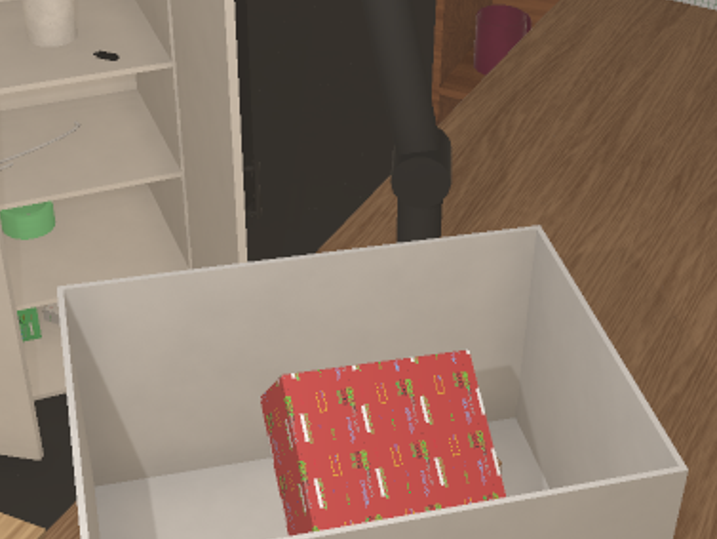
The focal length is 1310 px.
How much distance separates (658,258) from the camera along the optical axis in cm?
145.2

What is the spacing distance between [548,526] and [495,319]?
30.8 cm

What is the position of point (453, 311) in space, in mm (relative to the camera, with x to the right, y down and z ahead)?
(83, 36, 1139)

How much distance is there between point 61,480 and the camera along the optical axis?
2241mm

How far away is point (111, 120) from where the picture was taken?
93.52 inches

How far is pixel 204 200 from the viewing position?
7.088 ft

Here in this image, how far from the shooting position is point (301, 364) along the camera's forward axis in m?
1.134

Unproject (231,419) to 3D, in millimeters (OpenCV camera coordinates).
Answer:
(-111, 131, 1152)

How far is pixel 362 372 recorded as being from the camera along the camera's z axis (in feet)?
3.348

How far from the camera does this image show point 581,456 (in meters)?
1.070

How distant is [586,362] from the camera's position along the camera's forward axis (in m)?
1.029

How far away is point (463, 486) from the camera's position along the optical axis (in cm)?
101.4

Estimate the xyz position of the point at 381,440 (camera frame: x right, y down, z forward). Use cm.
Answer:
(1.8, 13.1, 100.5)
